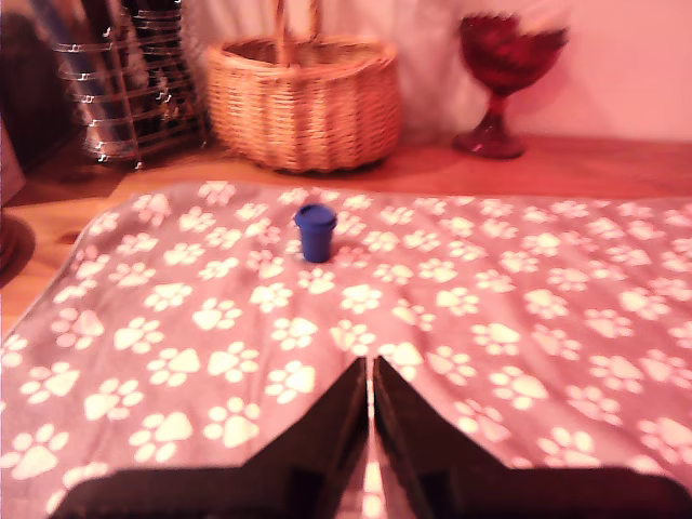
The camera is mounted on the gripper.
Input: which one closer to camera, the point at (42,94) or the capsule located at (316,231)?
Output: That would be the capsule located at (316,231).
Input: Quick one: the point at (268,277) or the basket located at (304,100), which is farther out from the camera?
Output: Probably the basket located at (304,100).
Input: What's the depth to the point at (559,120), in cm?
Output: Roughly 68.2 cm from the viewpoint.
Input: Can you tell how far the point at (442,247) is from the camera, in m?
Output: Depth: 0.442 m.
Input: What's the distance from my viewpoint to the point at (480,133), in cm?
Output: Approximately 63.1 cm.
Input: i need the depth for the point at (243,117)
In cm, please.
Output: 52.8 cm or so.
